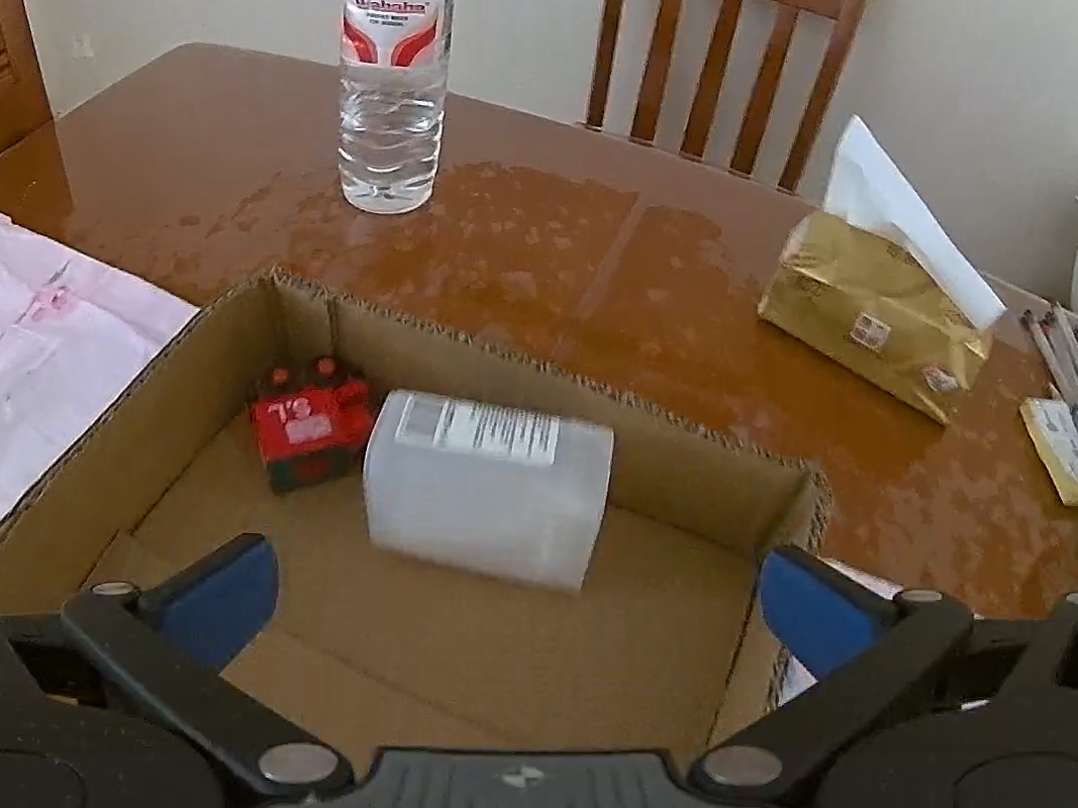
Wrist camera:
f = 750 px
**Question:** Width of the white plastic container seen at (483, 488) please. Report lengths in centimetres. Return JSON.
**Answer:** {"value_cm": 8.2}

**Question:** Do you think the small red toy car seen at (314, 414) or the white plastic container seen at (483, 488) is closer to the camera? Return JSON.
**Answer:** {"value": "white plastic container"}

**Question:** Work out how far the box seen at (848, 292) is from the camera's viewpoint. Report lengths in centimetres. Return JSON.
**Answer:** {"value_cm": 38.0}

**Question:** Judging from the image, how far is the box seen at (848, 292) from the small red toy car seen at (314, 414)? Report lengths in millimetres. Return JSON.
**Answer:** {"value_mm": 280}

